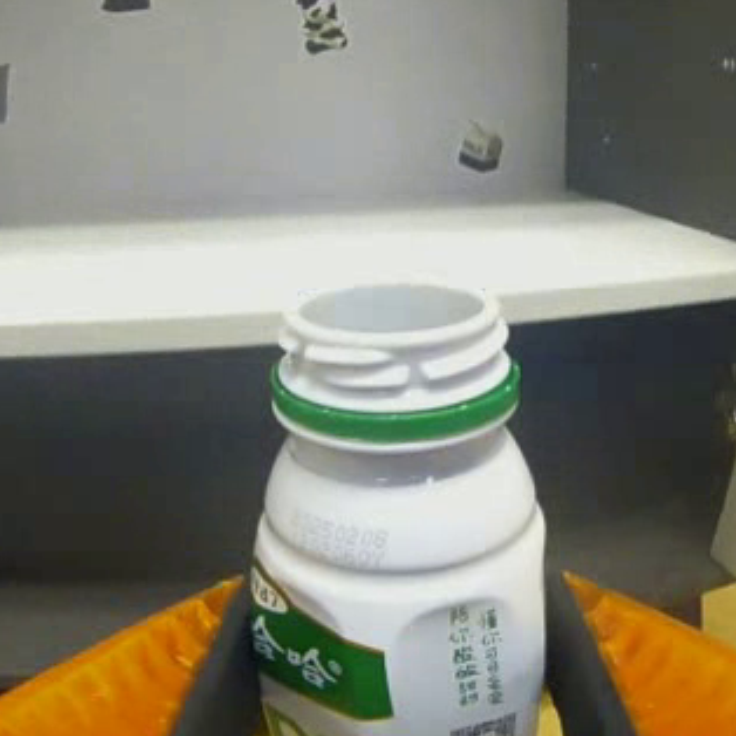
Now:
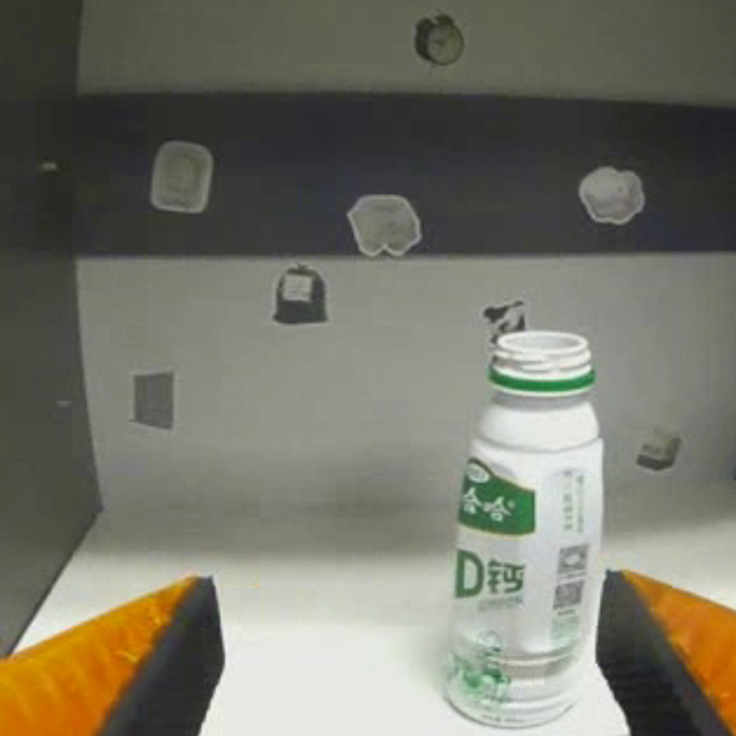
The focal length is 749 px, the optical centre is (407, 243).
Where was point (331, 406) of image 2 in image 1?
[154, 95]
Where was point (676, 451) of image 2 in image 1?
[498, 152]
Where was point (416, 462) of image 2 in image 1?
[233, 145]
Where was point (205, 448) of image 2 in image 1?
[34, 139]
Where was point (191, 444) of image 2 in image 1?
[21, 135]
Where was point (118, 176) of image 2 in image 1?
out of view
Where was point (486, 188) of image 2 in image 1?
out of view
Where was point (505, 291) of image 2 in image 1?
out of view
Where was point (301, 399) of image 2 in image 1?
[126, 88]
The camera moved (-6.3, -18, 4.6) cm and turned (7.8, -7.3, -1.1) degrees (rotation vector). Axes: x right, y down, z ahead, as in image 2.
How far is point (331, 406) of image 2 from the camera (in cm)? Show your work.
In image 1: (154, 95)
Lens distortion: too large to triangulate
Estimated depth ~ 50.0 cm
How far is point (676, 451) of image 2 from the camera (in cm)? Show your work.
In image 1: (498, 152)
Lens distortion: too large to triangulate
Estimated depth ~ 54.4 cm
